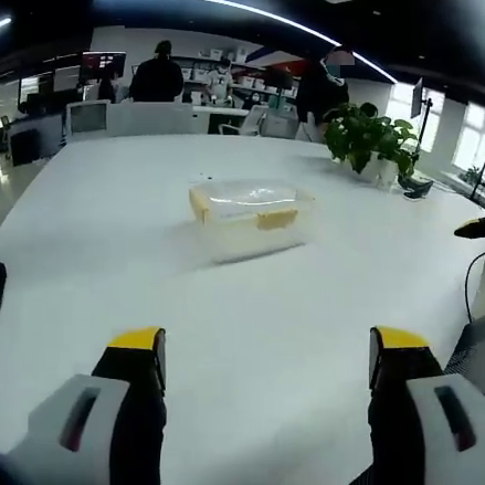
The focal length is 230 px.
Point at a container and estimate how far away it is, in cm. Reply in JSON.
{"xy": [251, 219], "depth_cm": 28.4}
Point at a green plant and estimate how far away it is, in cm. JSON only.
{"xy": [356, 136], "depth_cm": 74.6}
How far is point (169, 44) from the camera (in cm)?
184.9
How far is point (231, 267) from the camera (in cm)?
29.6
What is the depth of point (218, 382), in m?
0.159
